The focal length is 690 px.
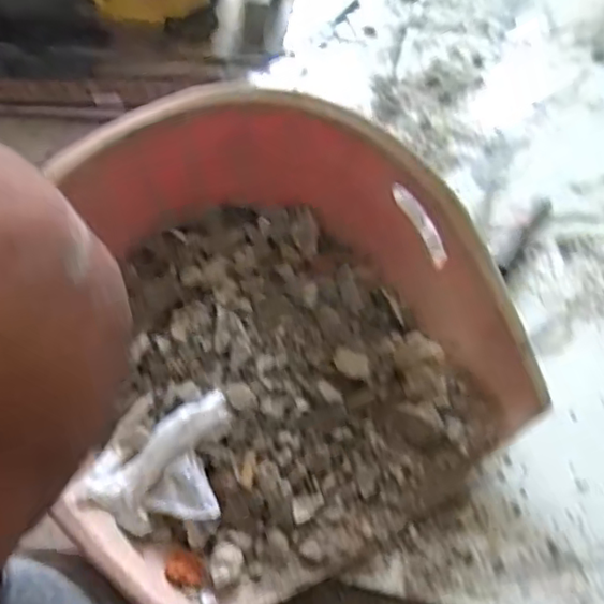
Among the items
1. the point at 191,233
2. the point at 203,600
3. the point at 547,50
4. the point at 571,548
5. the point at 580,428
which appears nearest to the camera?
the point at 203,600

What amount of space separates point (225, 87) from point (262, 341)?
239 millimetres

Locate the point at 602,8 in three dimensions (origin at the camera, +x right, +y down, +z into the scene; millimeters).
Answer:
(455, -445, 1060)

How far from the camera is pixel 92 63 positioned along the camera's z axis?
0.85m

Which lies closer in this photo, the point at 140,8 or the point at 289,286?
the point at 289,286

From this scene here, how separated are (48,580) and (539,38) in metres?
0.96

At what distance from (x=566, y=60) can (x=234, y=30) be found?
18.70 inches

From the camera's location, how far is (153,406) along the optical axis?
57.9 cm

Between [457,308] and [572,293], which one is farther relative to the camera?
[572,293]

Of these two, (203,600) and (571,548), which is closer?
(203,600)

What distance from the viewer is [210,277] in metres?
0.64

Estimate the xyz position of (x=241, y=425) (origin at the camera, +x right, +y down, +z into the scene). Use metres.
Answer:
(-0.051, 0.104, 0.575)

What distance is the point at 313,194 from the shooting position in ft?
2.22

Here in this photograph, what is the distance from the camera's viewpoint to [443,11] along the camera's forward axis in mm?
1095

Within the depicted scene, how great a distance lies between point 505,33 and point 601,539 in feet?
2.50

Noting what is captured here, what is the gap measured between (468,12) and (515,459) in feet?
2.49

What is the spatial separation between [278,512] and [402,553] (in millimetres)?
109

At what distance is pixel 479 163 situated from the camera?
2.819ft

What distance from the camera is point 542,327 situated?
700 millimetres

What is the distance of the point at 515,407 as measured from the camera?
58.5cm

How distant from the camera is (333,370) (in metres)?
0.63

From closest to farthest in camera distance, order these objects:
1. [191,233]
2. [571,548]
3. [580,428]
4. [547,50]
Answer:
[571,548] → [580,428] → [191,233] → [547,50]

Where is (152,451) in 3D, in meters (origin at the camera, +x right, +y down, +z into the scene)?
(-0.123, 0.123, 0.558)
